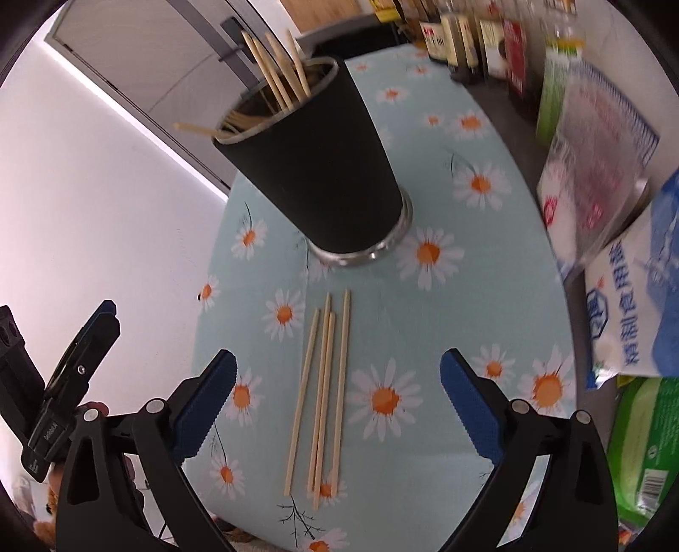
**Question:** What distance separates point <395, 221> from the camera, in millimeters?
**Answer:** Around 237 mm.

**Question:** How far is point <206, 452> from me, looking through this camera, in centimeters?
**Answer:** Roughly 24.4 cm from the viewpoint.

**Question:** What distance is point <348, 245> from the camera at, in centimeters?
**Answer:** Approximately 23.5 cm.

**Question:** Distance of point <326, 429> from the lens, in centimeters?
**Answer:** The camera is 20.4 cm from point <326, 429>.

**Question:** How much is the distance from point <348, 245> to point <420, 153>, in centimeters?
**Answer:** Around 15.4 cm.

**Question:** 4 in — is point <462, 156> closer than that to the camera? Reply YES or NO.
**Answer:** NO

